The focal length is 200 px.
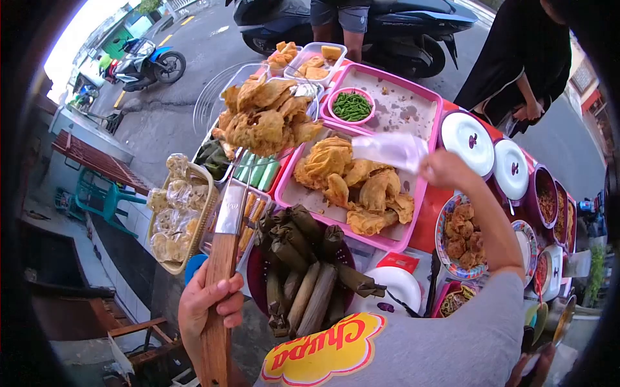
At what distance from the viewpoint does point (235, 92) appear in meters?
0.359

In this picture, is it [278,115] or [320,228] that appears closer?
[278,115]

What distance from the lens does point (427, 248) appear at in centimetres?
46.3

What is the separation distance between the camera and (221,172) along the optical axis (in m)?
0.559

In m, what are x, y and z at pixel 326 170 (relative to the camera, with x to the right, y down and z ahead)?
(0.022, -0.073, 0.472)

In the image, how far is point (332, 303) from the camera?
35.0 centimetres

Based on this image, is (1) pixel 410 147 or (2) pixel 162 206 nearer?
(1) pixel 410 147

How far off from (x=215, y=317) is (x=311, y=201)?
402mm

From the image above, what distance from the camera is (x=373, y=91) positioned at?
58.6 centimetres

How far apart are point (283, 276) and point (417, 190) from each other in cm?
40.6

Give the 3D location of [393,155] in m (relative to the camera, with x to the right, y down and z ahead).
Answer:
(0.170, -0.101, 0.417)

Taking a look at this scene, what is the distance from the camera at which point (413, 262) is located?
44.4 centimetres

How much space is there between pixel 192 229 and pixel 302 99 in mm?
444

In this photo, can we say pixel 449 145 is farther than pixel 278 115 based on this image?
Yes

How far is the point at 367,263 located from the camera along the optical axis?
474 millimetres

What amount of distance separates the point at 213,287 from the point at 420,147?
484mm

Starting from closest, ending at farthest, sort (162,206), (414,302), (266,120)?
(266,120), (414,302), (162,206)

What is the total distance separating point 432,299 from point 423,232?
0.192 meters

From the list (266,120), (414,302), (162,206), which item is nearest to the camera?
(266,120)

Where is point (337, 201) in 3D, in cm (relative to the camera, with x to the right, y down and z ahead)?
(4.9, 0.1, 48.9)

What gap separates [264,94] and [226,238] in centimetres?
26.8

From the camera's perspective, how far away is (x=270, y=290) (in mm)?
380

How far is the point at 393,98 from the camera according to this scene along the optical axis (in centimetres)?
56.9
